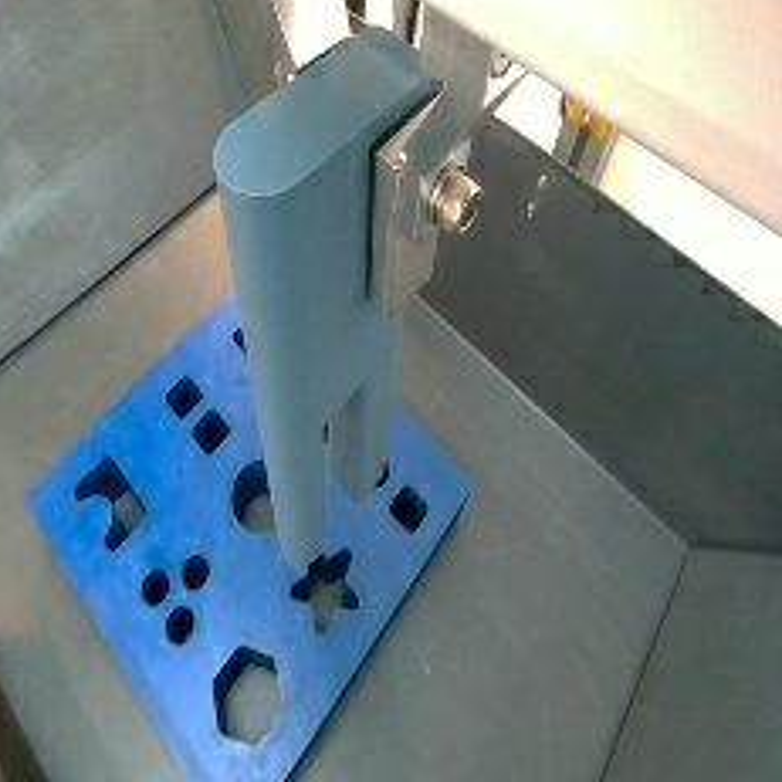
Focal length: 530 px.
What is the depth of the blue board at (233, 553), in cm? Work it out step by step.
Real span ~ 23.9 cm
Opposite edges: (74, 447), (373, 646)
Span in pixels = sqrt((373 - 74)**2 + (646 - 447)**2) = 359 px
Depth = focal length * real span / span in pixels = 530 * 23.9 / 359 = 35.3 cm
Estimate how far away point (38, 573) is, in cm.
39.6
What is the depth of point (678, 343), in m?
0.372
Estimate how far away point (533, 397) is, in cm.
47.1
